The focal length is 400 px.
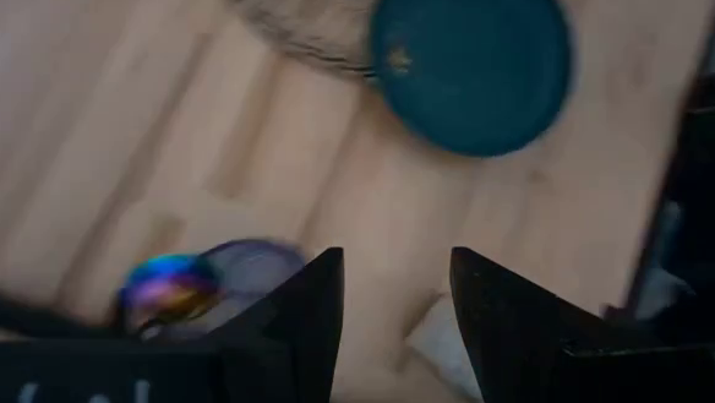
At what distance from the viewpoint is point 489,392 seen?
84mm

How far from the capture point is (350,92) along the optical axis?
0.37 metres

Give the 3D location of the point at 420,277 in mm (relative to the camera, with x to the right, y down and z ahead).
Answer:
(60, 72, 376)

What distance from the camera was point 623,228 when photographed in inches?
16.61

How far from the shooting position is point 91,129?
326mm

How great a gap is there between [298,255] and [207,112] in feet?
0.48

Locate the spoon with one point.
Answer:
(168,287)

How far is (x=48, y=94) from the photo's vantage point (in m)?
0.32

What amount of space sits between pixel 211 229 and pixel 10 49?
21.0 cm

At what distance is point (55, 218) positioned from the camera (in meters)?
0.32

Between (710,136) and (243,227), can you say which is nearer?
(243,227)

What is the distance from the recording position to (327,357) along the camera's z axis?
0.08 meters

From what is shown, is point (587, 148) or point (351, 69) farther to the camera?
point (587, 148)

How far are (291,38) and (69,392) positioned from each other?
360mm

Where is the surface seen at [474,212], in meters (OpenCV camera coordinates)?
(0.115, 0.011, 0.388)

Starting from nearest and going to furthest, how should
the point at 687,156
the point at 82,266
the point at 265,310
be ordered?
the point at 265,310
the point at 82,266
the point at 687,156

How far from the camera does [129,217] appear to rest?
330mm

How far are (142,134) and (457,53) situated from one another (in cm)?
29.3
